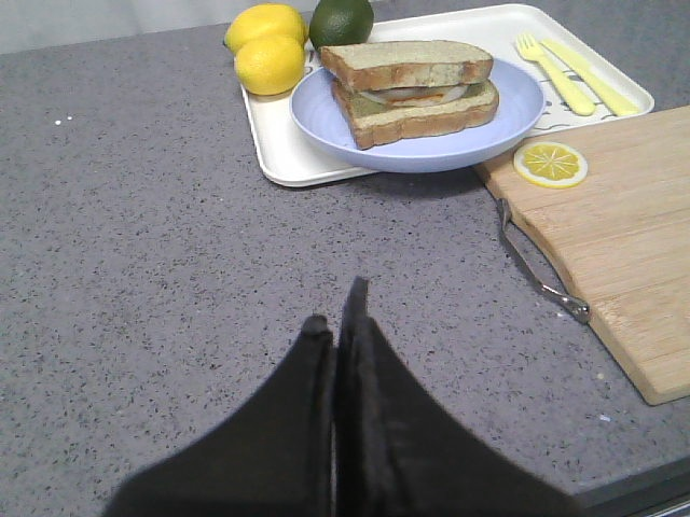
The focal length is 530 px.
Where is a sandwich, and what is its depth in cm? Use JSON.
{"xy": [399, 91], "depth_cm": 46.8}
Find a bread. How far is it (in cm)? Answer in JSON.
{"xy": [384, 65], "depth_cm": 42.9}
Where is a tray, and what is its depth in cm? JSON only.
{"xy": [291, 162], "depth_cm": 47.3}
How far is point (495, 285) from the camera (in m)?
0.37
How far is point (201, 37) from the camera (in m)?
0.67
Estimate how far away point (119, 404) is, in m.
0.32
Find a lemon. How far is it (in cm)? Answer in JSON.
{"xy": [550, 164], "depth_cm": 43.2}
